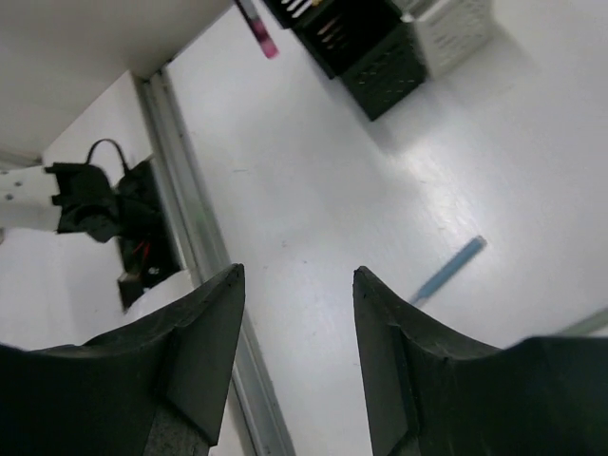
**Question:** Give me the range from the camera to the spot at (344,306).
**Answer:** I'd say 0.416 m.

**Question:** Let me know whether the spot at (50,315) is farther from the camera than 1 m.
**Answer:** Nope

**Question:** Which sits further from the lens, the spot at (376,410) or the spot at (126,232)?
**Answer:** the spot at (126,232)

